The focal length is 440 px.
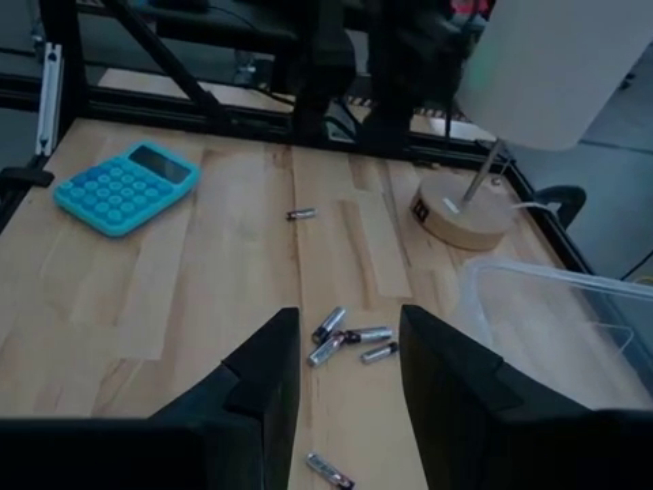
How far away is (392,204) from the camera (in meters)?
0.665

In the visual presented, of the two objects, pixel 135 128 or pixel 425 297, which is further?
pixel 135 128

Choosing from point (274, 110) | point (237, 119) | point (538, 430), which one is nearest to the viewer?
point (538, 430)

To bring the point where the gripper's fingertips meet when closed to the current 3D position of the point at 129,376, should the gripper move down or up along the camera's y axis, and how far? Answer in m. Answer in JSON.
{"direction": "down", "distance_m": 0.097}

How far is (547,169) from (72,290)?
116.70 inches

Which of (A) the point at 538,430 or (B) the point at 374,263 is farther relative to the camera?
(B) the point at 374,263

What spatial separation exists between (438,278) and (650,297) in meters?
0.222

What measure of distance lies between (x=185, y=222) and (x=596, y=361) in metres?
0.511

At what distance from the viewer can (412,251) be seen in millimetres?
598

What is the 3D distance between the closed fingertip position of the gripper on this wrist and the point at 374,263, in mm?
456

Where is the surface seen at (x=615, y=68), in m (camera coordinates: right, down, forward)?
(0.304, -0.186, 0.483)

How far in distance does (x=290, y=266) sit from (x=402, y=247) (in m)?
0.163

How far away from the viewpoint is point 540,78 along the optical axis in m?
0.511

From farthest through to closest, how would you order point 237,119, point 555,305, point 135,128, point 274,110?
point 274,110 > point 237,119 > point 135,128 > point 555,305

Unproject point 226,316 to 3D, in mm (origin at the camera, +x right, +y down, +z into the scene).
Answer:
(-104, 74, 452)

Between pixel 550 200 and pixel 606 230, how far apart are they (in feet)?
6.749

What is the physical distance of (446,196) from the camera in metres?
0.656

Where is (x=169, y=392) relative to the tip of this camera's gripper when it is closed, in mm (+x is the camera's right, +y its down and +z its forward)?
(-142, 110, 269)

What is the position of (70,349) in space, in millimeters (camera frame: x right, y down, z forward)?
(-233, 94, 385)

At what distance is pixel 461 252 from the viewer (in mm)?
619

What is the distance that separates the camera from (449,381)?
74 millimetres

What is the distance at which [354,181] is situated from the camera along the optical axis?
27.12 inches

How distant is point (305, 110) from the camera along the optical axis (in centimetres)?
70.0

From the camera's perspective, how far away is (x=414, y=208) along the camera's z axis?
2.164 feet

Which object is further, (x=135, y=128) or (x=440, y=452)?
(x=135, y=128)

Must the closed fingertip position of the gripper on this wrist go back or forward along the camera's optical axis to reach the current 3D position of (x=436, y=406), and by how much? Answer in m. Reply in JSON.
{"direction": "back", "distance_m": 0.028}

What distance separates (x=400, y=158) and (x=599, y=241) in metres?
2.037
